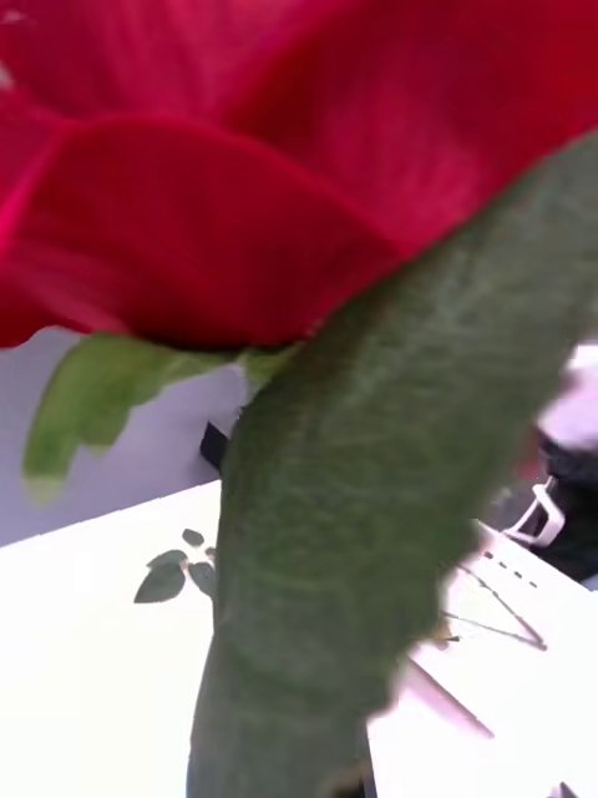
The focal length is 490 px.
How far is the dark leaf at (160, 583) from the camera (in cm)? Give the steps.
Physical size: about 6.0 cm
Edge pixels: (138, 591), (184, 575)
Apparent size = sqrt((184 - 138)^2 + (591 - 575)^2) = 49 px
Distance = focal length * physical size / apparent size = 490 * 6.0 / 49 = 60.0 cm
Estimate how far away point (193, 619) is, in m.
0.555
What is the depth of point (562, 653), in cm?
72.7
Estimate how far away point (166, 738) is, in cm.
42.3
